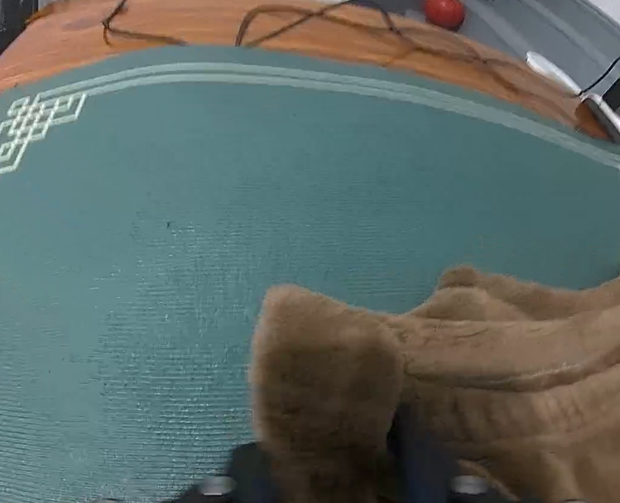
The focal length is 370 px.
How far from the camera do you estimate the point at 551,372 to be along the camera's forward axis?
13.3 centimetres

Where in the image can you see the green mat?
(168, 249)

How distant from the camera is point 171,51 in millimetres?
257

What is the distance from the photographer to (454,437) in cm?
12.1

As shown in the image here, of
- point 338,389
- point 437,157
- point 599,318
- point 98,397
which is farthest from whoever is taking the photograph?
point 437,157

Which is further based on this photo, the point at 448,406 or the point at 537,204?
the point at 537,204

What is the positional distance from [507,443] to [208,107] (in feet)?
0.82

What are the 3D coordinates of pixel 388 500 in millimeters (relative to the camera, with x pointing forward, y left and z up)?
(105, -27, -86)

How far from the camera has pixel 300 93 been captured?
24.9cm

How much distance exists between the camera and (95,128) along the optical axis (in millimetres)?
200

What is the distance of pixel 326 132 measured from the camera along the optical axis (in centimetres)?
23.0

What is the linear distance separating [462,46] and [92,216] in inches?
18.16

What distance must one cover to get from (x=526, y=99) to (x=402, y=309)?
1.199ft

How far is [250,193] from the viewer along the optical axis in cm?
19.0

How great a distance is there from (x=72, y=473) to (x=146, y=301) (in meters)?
0.08

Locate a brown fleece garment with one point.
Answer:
[541,392]

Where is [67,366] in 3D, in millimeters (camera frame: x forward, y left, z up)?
(126, 104, -43)

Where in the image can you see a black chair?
(0,3)

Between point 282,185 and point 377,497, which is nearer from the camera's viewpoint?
point 377,497

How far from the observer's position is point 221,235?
17.3 cm
